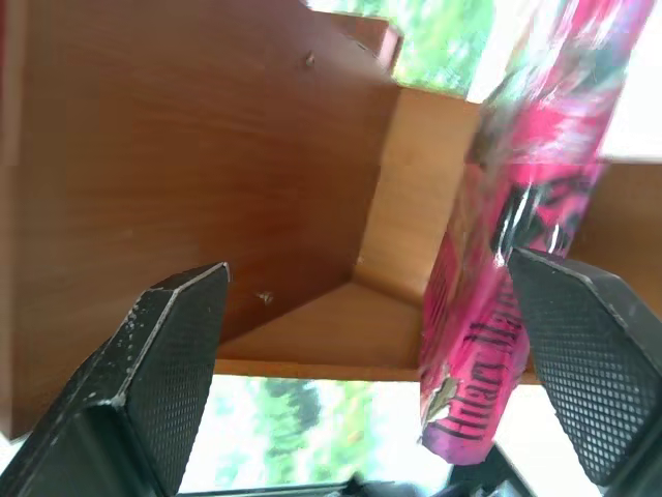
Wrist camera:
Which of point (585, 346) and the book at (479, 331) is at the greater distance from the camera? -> The book at (479, 331).
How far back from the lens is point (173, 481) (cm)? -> Around 7.2 cm.
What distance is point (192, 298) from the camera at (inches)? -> Around 3.2 in.
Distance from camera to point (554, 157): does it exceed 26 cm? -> No.
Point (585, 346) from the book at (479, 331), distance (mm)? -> Around 52 mm.
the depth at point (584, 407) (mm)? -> Around 76 mm.
